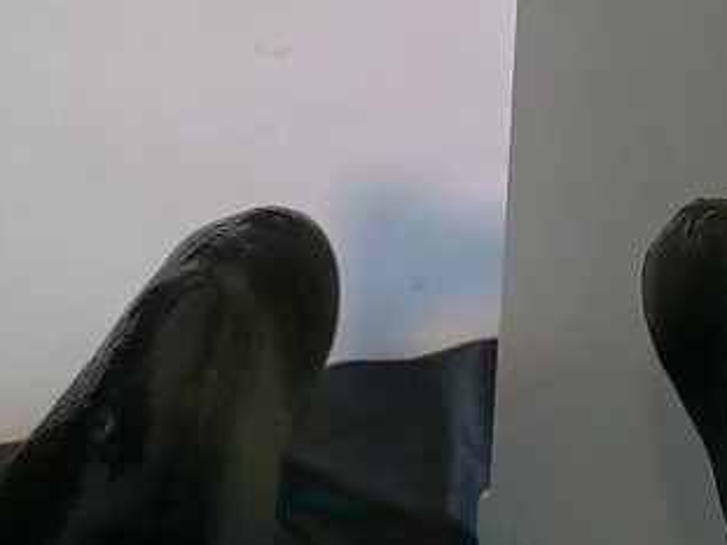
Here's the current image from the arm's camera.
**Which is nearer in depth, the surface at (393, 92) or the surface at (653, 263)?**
the surface at (653, 263)

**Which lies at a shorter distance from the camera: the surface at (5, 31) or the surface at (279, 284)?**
the surface at (279, 284)

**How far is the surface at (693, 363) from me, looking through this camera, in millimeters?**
approx. 89 mm

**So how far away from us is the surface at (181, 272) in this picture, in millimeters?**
approx. 82 mm

